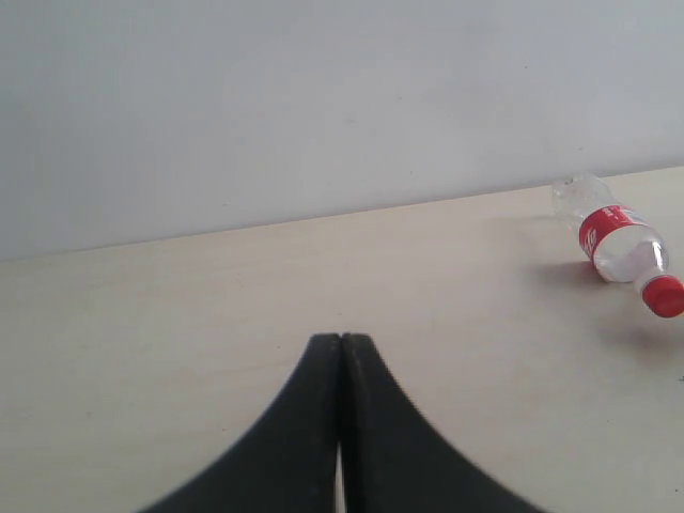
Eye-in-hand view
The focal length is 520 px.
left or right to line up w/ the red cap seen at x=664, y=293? Right
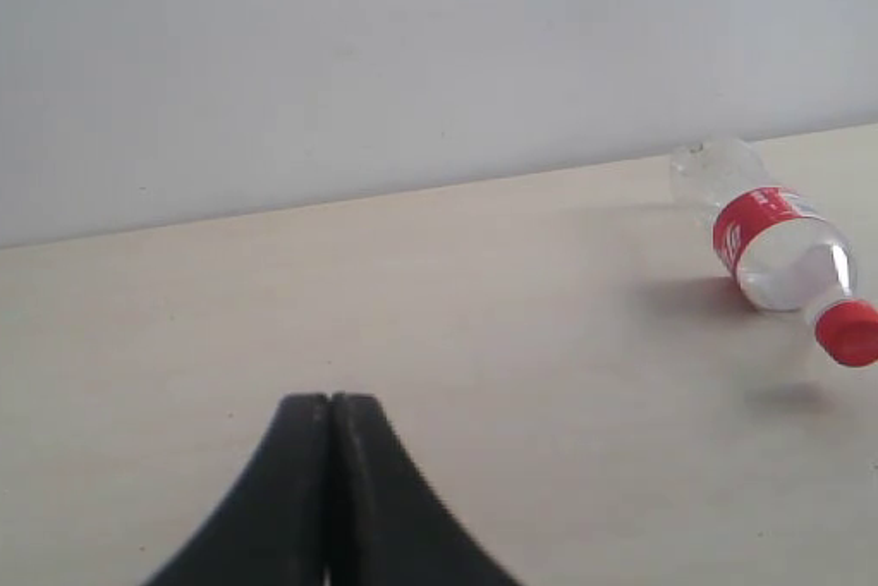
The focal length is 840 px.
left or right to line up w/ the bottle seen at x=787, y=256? Right
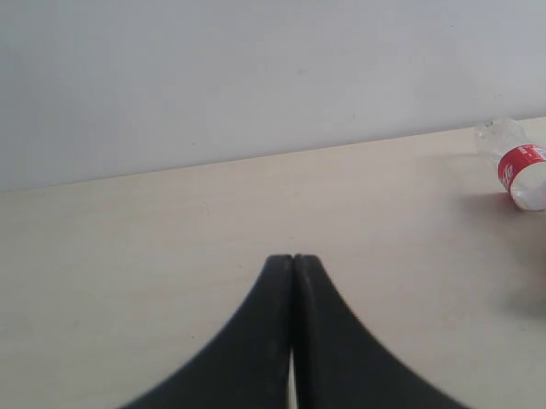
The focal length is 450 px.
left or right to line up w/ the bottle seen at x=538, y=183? Right
